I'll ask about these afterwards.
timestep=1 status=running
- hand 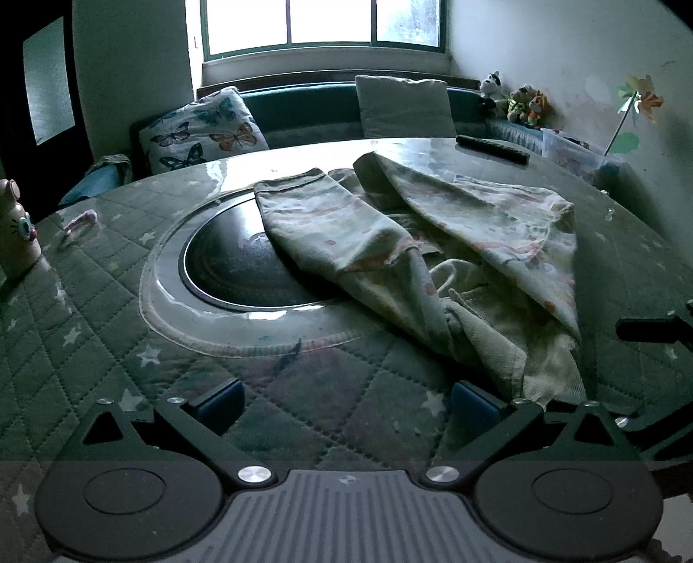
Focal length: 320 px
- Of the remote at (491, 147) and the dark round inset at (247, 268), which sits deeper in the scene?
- The farther one is the remote.
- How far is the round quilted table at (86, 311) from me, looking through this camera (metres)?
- 0.237 m, roughly.
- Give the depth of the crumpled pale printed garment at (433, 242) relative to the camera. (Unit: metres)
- Its depth is about 0.280 m.
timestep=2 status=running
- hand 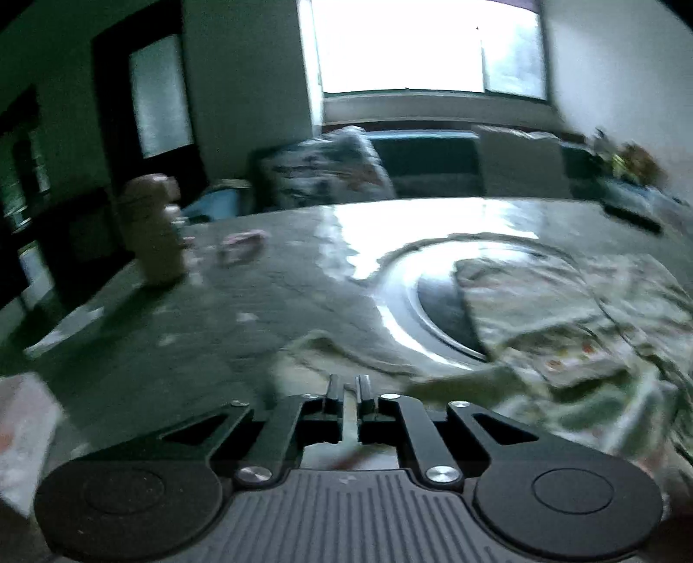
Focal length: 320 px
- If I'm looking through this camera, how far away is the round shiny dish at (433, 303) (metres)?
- It's 0.314 m away.
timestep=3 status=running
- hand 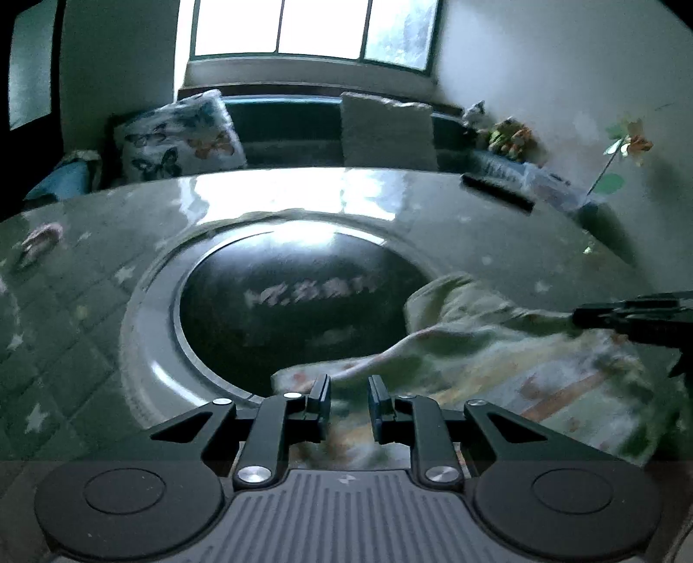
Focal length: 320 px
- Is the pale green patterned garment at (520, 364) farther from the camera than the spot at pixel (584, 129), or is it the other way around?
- That's the spot at pixel (584, 129).
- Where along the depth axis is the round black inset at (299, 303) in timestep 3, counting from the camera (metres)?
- Maybe 0.259 m.
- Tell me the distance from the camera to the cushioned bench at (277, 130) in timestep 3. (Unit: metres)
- Depth: 1.591 m.
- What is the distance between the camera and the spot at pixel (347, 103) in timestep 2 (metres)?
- That's 2.199 m.
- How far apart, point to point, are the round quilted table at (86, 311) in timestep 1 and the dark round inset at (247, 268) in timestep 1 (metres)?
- About 0.174 m apart.
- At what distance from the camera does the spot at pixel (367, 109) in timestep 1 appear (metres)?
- That's 1.641 m.
